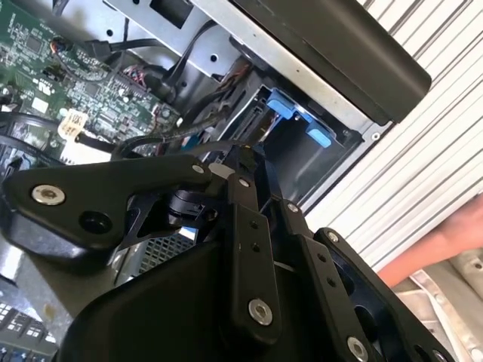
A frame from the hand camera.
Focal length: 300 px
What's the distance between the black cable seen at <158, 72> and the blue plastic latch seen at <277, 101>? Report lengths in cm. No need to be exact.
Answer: 16 centimeters or so.
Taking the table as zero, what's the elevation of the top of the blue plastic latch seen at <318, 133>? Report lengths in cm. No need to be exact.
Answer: It reaches 16 centimeters.
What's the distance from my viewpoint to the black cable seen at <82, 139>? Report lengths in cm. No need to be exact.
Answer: It's 19 centimeters away.
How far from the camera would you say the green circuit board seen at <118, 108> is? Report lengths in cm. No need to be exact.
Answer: It's about 31 centimeters away.
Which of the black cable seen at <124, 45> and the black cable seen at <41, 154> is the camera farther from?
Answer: The black cable seen at <124, 45> is farther.
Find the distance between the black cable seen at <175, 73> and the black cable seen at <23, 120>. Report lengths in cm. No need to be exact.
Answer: Just about 10 centimeters.
